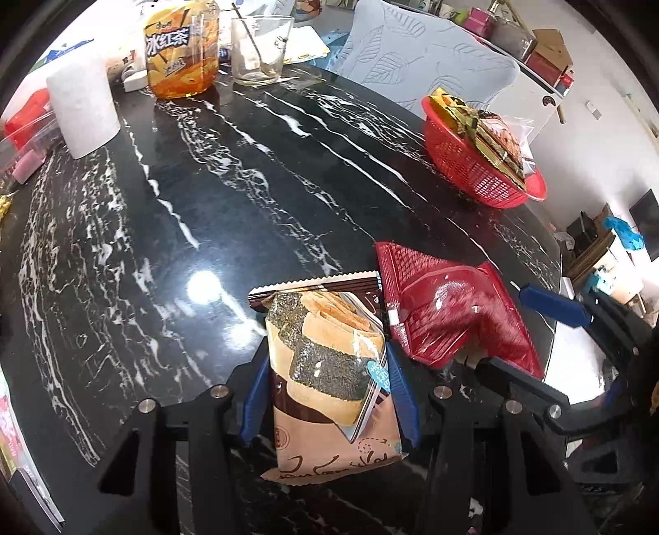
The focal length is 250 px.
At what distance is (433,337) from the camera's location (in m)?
0.11

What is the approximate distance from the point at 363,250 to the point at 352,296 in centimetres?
5.8

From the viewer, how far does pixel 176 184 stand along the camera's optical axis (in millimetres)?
164

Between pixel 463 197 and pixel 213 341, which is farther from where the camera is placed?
pixel 463 197

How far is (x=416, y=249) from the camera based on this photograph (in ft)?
0.59

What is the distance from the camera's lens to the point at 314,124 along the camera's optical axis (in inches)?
9.15

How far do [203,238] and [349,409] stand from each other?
13.2 centimetres

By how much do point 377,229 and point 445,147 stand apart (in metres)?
0.12

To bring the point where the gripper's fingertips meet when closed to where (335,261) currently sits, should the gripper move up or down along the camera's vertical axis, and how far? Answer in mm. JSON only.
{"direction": "up", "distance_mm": 45}

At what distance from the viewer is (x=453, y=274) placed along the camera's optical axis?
0.369ft

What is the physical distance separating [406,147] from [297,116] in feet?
0.42

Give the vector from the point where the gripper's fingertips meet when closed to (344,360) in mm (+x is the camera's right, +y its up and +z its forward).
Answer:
(7, 0, -27)

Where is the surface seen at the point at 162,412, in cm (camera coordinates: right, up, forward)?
(-5.7, -4.6, 6.5)

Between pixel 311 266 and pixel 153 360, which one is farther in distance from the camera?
pixel 311 266

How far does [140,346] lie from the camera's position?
0.364ft

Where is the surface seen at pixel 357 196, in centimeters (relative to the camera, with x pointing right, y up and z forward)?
(2.3, 6.5, 19.2)

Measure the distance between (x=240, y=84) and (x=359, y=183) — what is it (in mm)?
252

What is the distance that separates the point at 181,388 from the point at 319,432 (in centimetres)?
7.6

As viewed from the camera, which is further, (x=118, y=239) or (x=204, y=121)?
(x=204, y=121)

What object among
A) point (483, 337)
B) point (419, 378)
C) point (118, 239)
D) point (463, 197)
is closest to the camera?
point (419, 378)

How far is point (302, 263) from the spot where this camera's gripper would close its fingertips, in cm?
5.3

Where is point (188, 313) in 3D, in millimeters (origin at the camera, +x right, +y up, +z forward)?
(-79, -20, 127)

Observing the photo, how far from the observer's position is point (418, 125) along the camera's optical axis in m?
0.29

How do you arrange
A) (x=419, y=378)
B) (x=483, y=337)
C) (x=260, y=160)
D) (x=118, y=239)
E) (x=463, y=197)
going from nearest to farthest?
(x=419, y=378)
(x=483, y=337)
(x=118, y=239)
(x=260, y=160)
(x=463, y=197)

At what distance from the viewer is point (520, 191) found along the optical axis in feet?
0.55

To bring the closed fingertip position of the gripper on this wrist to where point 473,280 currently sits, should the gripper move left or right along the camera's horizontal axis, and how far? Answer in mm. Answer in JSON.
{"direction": "right", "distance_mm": 72}

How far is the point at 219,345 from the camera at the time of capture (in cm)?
12.3
